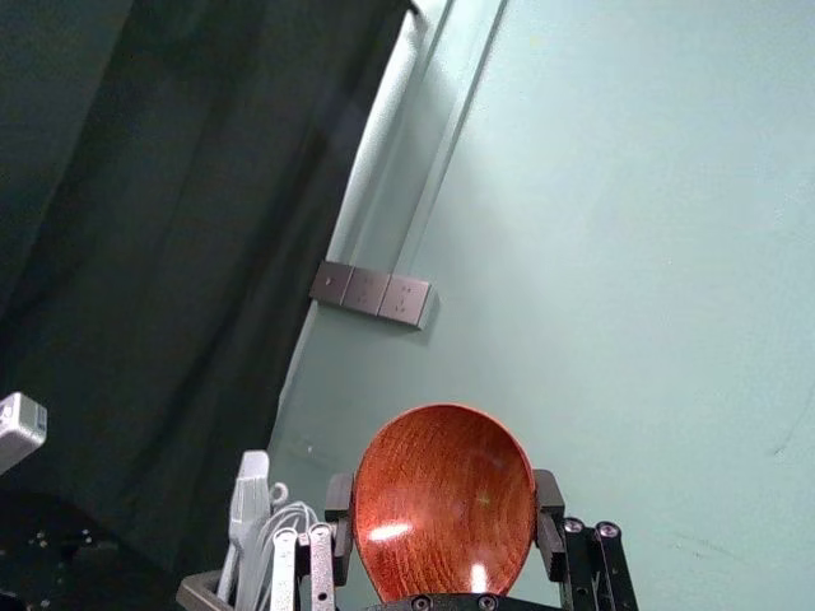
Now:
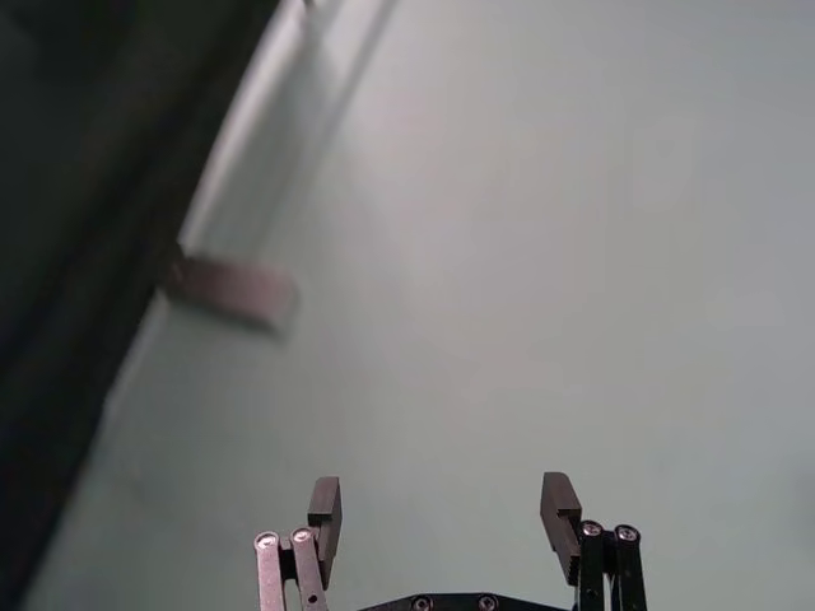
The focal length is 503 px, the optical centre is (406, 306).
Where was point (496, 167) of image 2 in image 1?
[618, 187]
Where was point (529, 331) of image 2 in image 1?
[658, 338]
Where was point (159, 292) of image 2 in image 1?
[314, 300]
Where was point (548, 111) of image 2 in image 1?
[667, 132]
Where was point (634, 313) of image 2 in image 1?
[758, 322]
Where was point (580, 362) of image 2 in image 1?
[707, 365]
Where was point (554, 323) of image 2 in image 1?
[681, 331]
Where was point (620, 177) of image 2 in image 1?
[741, 195]
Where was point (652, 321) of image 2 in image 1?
[776, 329]
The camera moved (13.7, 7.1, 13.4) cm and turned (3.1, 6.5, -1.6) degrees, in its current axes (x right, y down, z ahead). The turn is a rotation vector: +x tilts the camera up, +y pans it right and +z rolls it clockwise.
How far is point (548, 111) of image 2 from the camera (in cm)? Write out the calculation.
In image 1: (667, 132)
Lens distortion: small
Without the rotation = (667, 132) rotated by (-3.1, -6.5, 1.6) degrees = (599, 176)
Disparity in y = 176 − 111 = 65 px
Pixels from centre = 176 − 306 = -130 px
Depth = (focal length × move down − pixels from centre × move ahead) ÷ disparity = (503 × 7.1 − (-130) × 13.4) ÷ 65 = (3571.3 − (-1742)) ÷ 65 = 5313.3 ÷ 65 = 81.7 cm
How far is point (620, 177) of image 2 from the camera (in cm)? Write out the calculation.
In image 1: (741, 195)
Lens distortion: small
Without the rotation = (741, 195) rotated by (-3.1, -6.5, 1.6) degrees = (664, 237)
Disparity in y = 237 − 177 = 60 px
Pixels from centre = 237 − 306 = -69 px
Depth = (focal length × move down − pixels from centre × move ahead) ÷ disparity = (503 × 7.1 − (-69) × 13.4) ÷ 60 = (3571.3 − (-924.6)) ÷ 60 = 4495.9 ÷ 60 = 74.9 cm
